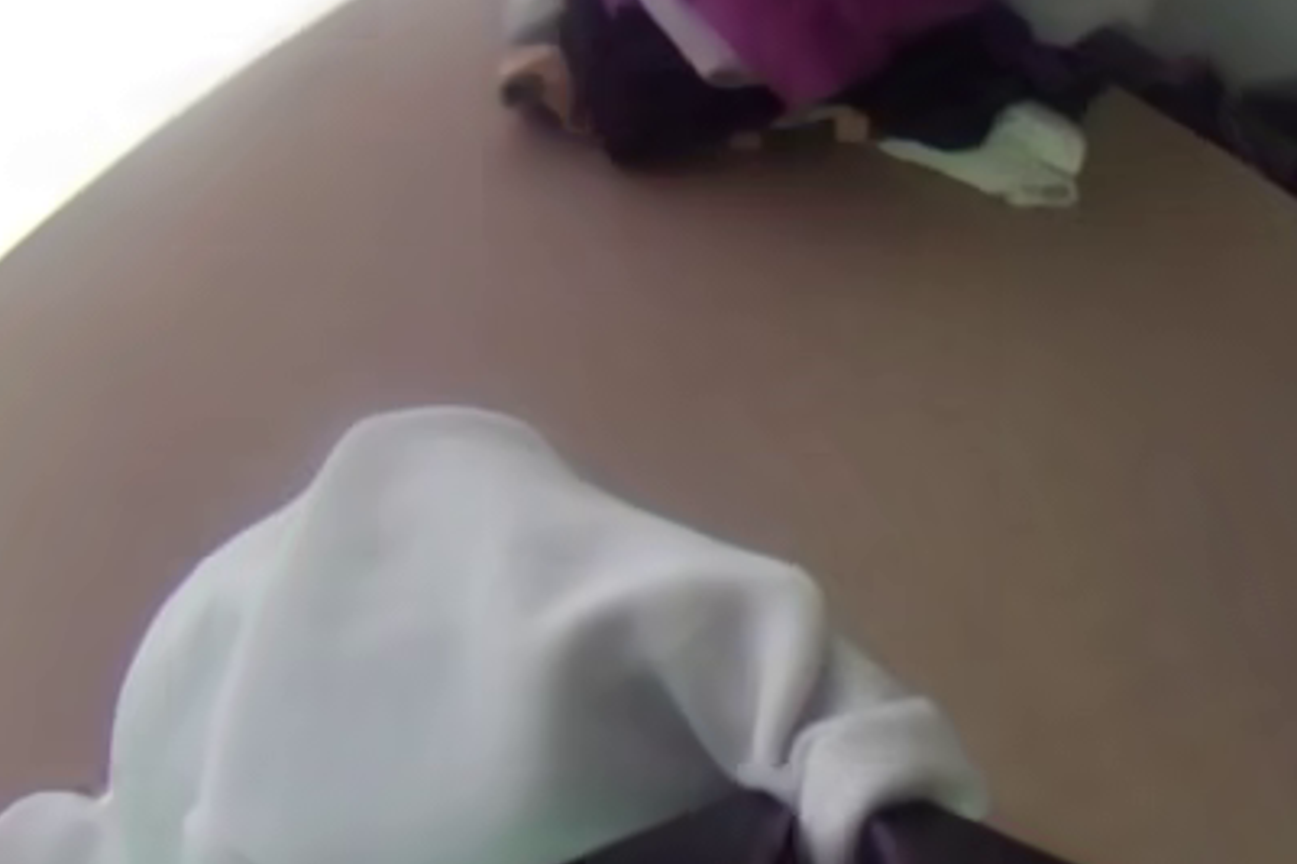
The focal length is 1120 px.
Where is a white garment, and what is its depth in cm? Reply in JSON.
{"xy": [1030, 156], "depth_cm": 52.2}
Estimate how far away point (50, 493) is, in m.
0.377
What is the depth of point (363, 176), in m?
0.477
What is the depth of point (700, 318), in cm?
46.7
